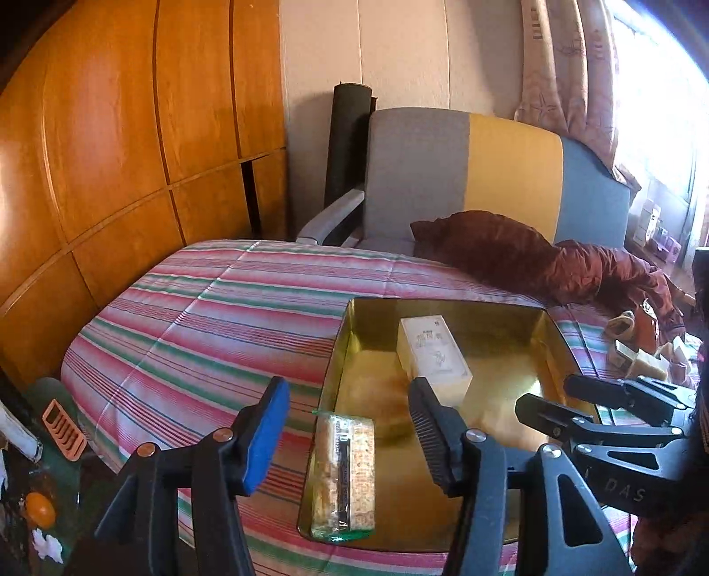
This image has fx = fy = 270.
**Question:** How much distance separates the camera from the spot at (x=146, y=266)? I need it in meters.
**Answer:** 0.653 m

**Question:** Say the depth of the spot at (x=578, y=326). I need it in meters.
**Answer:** 0.338 m

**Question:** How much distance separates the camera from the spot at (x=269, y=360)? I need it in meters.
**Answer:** 0.333 m

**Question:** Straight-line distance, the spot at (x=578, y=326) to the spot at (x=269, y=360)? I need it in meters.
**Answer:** 0.490 m

